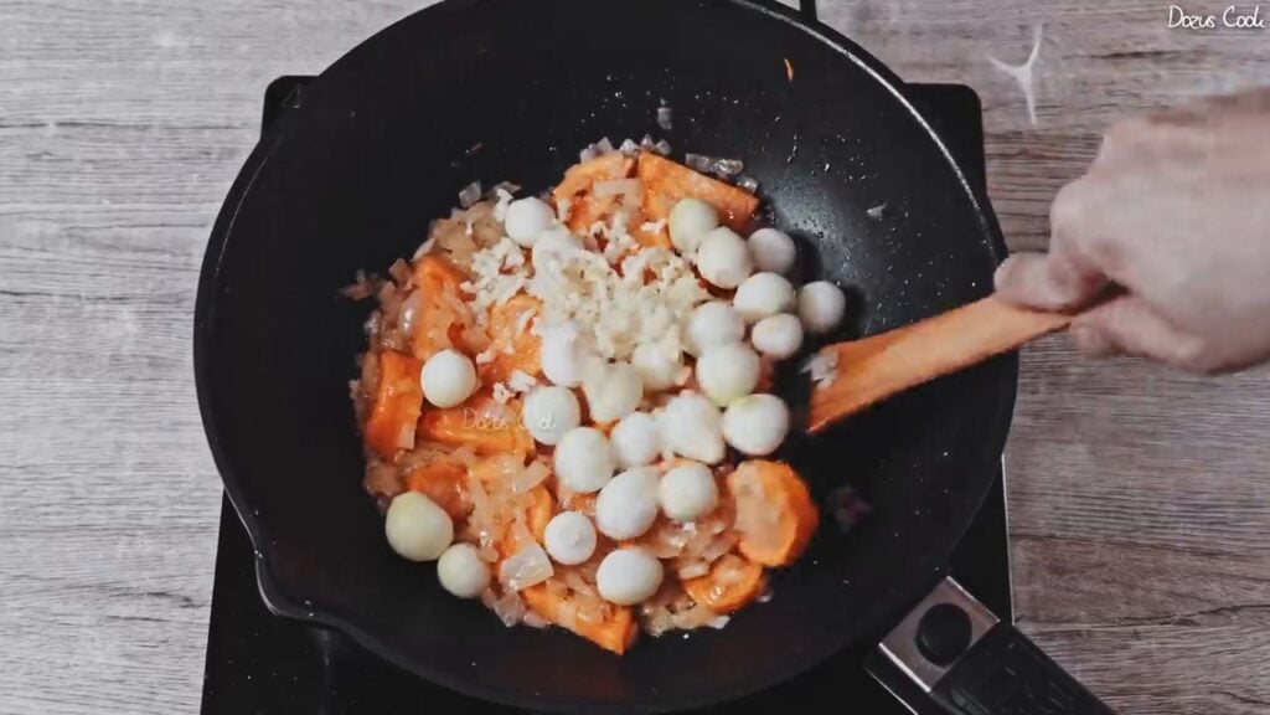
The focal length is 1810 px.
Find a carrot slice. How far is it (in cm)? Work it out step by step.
Location: (478, 426)
Edge pixels: (419, 420), (528, 432)
Size in the image = √((528 - 419)² + (432 - 420)²) = 110 px
Actual size ≈ 4.2 cm
Depth = focal length × actual size / size in the image = 1810 × 4.2 / 110 = 69.1 cm
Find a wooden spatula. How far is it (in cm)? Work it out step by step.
Location: (920, 354)
Edge pixels: (811, 395), (1070, 315)
Size in the image = √((1070 - 811)² + (395 - 315)²) = 271 px
Actual size ≈ 9.6 cm
Depth = focal length × actual size / size in the image = 1810 × 9.6 / 271 = 64.1 cm
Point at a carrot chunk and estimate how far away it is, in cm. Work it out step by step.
Location: (593, 632)
Edge pixels: (521, 596), (634, 639)
Size in the image = √((634 - 521)² + (639 - 596)²) = 121 px
Actual size ≈ 4.4 cm
Depth = focal length × actual size / size in the image = 1810 × 4.4 / 121 = 65.8 cm
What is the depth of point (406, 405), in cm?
68.9
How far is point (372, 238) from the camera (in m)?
0.72
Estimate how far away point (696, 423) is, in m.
0.67
